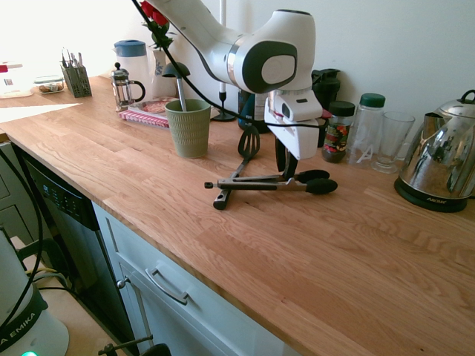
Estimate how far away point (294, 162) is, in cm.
63.6
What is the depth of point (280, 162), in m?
0.71
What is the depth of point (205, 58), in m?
0.55
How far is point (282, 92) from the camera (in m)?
0.56
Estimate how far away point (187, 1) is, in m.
0.47
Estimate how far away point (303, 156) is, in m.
0.56
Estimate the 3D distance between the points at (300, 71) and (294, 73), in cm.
3.4
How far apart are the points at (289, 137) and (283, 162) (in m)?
0.13
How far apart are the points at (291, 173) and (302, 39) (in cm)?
27.4
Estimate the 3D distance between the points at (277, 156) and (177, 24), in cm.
35.8
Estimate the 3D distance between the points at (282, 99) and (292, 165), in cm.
15.5
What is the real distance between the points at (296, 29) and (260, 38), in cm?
7.2
